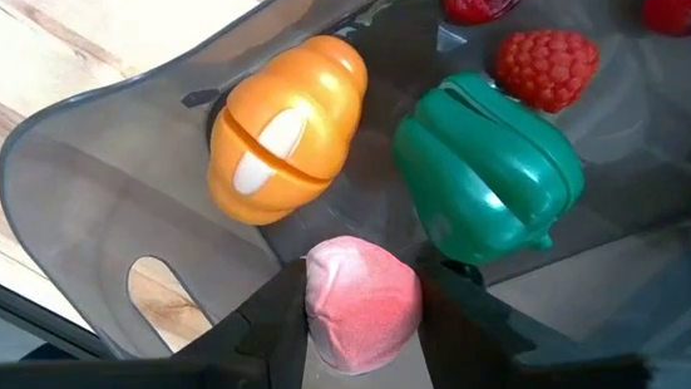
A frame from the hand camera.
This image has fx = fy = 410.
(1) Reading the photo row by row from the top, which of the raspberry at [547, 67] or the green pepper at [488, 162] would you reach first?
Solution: the raspberry
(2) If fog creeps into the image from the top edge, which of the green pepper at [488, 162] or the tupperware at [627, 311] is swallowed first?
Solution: the green pepper
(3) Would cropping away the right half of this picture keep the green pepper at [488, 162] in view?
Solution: no
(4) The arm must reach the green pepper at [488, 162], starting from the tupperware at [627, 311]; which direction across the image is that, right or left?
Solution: left
